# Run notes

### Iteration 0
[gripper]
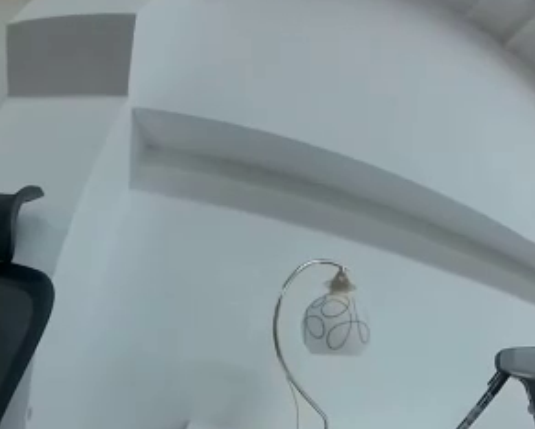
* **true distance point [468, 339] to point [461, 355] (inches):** 2.5

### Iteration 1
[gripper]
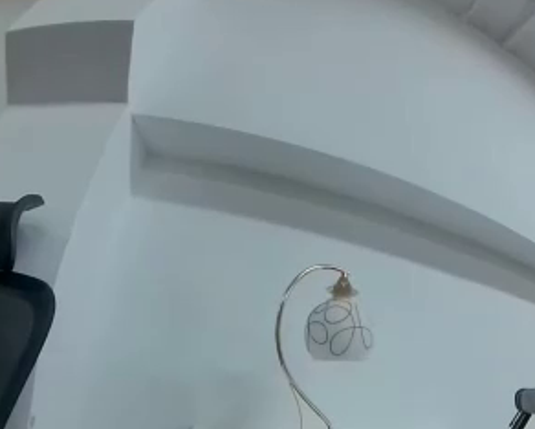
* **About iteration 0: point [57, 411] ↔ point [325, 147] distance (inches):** 35.8
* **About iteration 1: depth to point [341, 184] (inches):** 32.8
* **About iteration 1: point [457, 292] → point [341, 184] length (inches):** 21.5
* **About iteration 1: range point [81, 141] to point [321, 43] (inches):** 32.8
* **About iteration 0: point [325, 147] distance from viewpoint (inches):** 29.1
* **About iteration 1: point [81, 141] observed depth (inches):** 24.5
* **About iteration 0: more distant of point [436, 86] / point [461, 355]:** point [436, 86]
